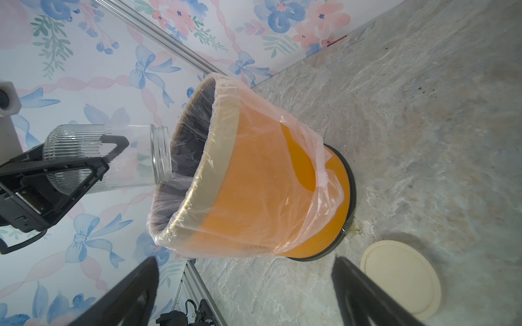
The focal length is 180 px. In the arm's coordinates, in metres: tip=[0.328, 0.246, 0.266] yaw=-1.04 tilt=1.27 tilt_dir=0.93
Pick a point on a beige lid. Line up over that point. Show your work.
Beige lid: pixel (395, 266)
Spot straight below the gripper: (411, 288)
Offset right in the picture: about -0.007 m
Offset up in the picture: about 0.022 m
Picture right, in the arm's axes = (cos(yaw), sin(yaw)) = (cos(-1.04), sin(-1.04)) = (0.506, -0.862)
Picture up, in the arm's axes = (-sin(yaw), cos(yaw)) = (0.862, 0.506)
Move = offset right * picture right + offset up * picture up = -0.007 * (0.506, -0.862) + 0.022 * (0.862, 0.506) = (0.015, 0.017) m
New position = tip + move = (0.328, 0.246) + (0.015, 0.017) = (0.343, 0.263) m
Distance to move = sqrt(0.015^2 + 0.017^2) = 0.023 m
Already lined up (within 0.02 m)? 0.023 >= 0.02, so no
